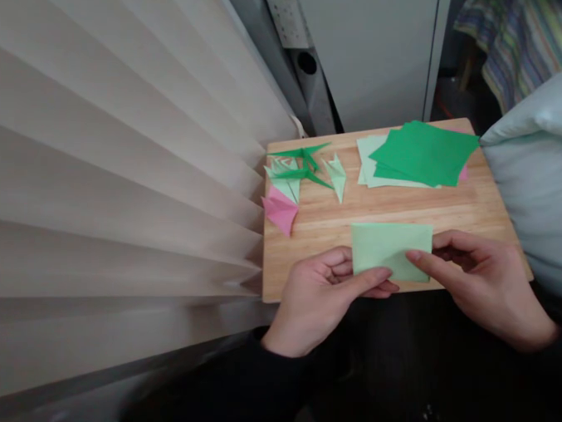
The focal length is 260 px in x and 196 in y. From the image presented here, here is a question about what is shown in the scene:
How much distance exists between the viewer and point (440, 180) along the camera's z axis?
15.62 inches

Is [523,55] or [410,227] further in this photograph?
[523,55]

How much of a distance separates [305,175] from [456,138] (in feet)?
0.958

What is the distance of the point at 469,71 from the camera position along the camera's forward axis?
882mm

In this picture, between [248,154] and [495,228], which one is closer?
[495,228]

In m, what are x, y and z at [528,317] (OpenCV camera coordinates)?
(0.168, 0.099, 0.136)

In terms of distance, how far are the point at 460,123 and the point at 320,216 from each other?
0.350m

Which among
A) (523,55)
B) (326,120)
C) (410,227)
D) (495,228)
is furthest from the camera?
(326,120)

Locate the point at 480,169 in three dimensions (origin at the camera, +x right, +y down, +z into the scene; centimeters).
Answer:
(33.1, -10.0, 38.0)

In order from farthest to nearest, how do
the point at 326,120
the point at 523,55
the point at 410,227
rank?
the point at 326,120
the point at 523,55
the point at 410,227

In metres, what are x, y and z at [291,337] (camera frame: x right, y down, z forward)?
(0.007, 0.132, 0.207)

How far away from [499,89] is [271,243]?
751 millimetres

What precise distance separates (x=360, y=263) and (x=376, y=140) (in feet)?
1.219

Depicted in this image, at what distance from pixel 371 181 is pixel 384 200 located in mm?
54

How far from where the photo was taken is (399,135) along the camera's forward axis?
47.7 cm

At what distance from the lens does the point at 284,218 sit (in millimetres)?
466

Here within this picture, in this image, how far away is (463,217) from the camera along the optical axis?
0.351 metres

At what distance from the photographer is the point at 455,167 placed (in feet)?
1.308

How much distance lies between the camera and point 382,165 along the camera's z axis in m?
0.456

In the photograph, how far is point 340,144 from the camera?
0.512m

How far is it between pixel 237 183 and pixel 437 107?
2.900 ft

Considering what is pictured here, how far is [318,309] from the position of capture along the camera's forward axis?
20.8 centimetres

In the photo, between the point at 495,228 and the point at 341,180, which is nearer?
the point at 495,228
